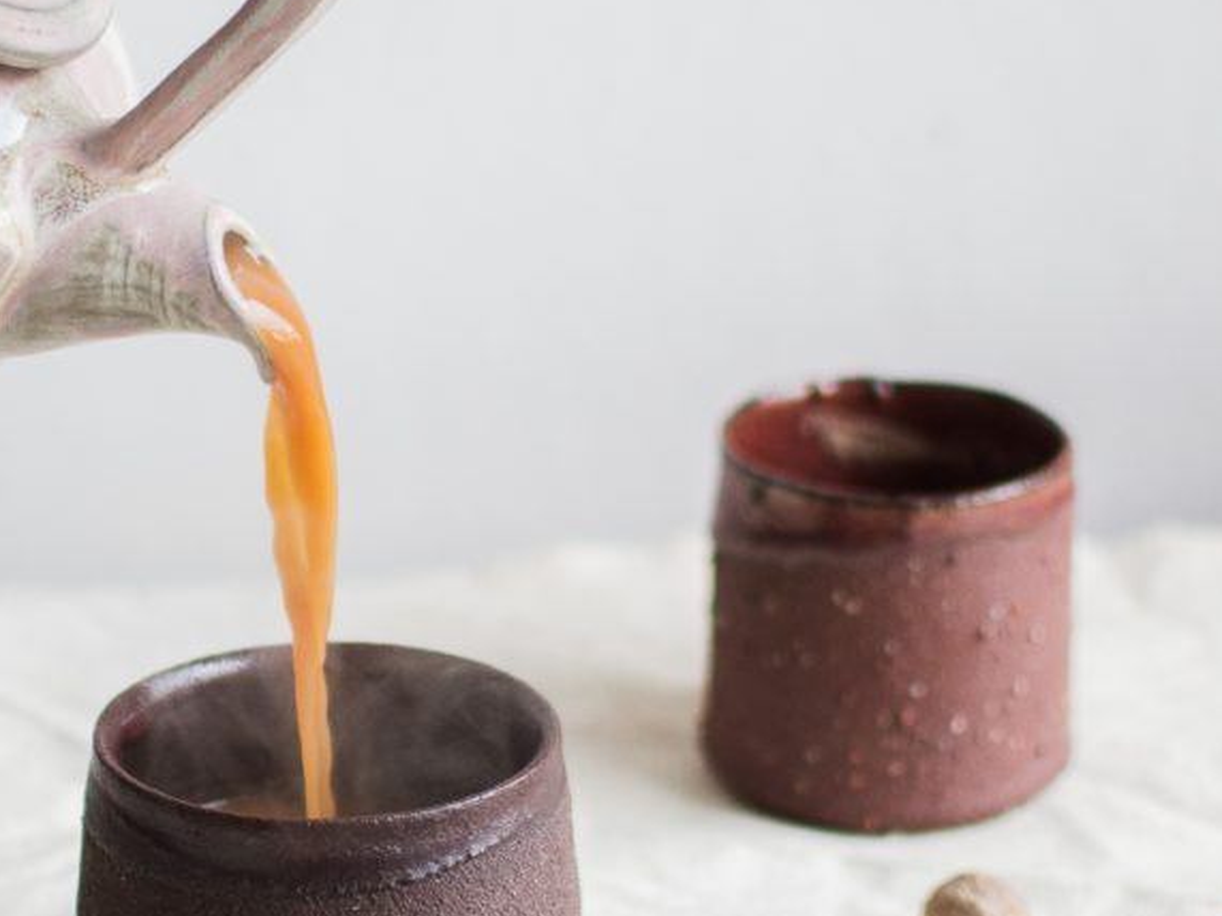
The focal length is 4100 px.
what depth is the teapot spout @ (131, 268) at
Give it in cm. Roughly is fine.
68 cm
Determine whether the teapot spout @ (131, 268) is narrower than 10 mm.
no
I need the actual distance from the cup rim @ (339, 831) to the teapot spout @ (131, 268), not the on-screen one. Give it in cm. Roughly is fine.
10 cm
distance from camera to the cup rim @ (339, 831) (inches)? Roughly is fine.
27 in
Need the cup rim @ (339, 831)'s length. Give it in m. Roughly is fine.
0.08 m
